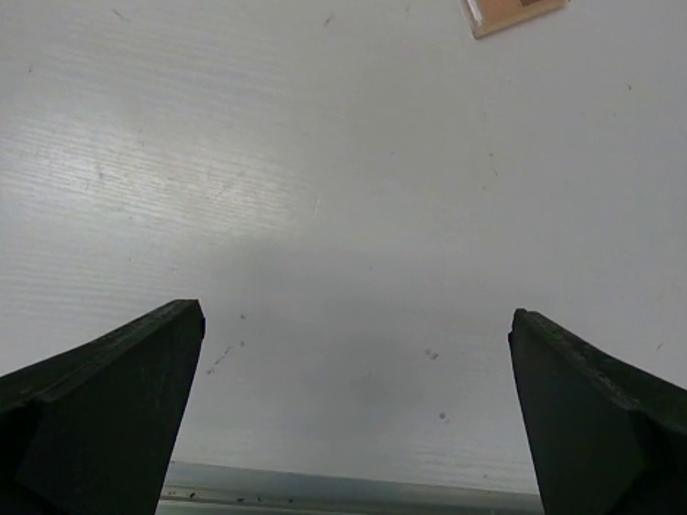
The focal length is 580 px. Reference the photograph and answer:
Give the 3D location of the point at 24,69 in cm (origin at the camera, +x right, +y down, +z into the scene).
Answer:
(-17.2, -10.2, 31.8)

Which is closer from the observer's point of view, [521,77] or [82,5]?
[82,5]

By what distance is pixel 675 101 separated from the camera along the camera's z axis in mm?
380

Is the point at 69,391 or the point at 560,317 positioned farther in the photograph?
the point at 560,317

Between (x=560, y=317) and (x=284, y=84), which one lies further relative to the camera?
(x=560, y=317)

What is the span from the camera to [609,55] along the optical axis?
0.371 meters

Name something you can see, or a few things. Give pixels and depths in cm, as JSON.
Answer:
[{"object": "table", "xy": [273, 116], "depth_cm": 33.9}]

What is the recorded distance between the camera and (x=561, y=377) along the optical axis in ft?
0.349

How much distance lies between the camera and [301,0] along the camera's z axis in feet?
1.111

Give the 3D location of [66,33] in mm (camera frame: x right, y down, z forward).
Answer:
(-151, -123, 320)

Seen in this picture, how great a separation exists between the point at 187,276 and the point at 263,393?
0.269 feet

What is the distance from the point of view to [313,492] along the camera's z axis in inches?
13.83

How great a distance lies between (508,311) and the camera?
1.200ft

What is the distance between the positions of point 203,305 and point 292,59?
15.3 cm

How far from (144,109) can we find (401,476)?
267 mm

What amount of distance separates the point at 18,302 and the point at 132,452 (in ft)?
0.820

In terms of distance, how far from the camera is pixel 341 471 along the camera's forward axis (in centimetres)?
35.3

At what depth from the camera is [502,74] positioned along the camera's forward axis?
35.9cm
